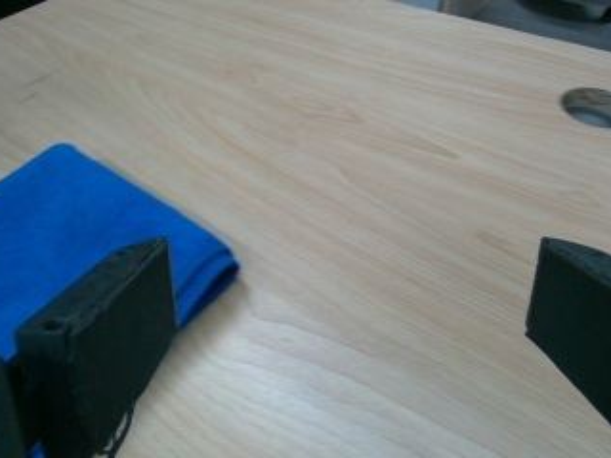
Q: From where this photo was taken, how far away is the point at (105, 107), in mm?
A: about 327 millimeters
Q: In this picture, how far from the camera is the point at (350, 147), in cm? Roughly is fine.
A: about 28 centimeters
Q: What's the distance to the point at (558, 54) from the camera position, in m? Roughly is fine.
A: about 0.34 meters
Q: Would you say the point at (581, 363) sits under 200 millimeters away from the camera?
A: yes
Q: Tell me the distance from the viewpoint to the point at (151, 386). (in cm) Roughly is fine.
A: about 19 centimeters
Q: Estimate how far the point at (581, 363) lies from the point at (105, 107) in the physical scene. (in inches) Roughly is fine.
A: about 14 inches
